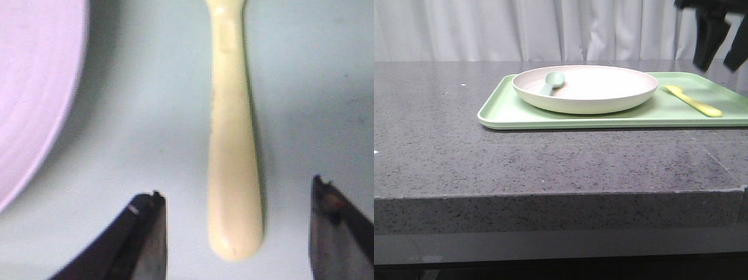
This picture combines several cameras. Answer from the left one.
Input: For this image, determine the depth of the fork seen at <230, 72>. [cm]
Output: 18.1 cm
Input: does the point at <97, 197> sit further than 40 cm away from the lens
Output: no
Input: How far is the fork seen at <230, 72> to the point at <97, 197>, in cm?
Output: 7.7 cm
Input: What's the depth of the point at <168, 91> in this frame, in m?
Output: 0.190 m
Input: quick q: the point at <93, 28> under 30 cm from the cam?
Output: yes
